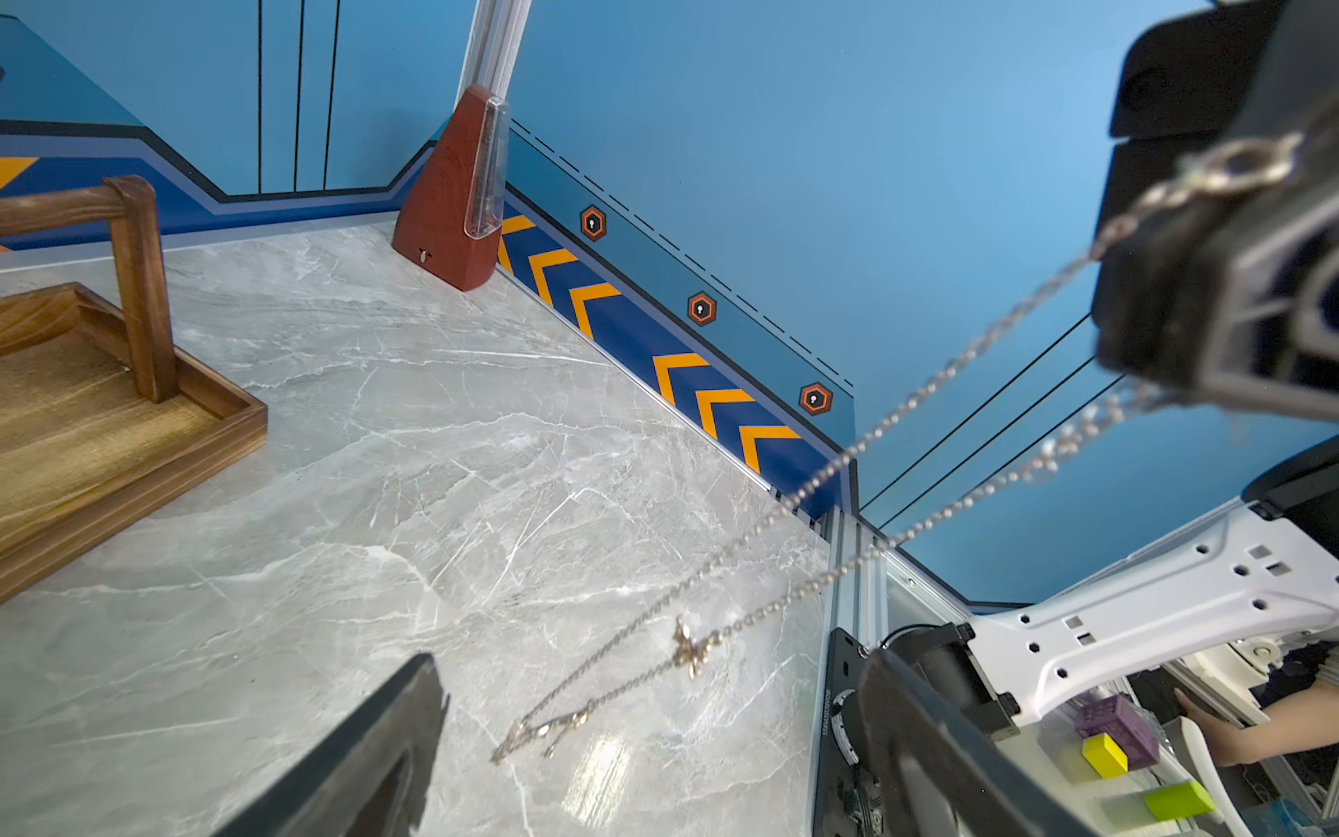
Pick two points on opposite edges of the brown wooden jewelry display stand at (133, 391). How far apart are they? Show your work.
Actual span ~ 18.3 cm
Opposite edges: (133, 177), (133, 522)
Span in the image = 522 - 177 = 345 px
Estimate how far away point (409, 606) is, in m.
0.324
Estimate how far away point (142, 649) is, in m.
0.247
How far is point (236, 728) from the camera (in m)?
0.244
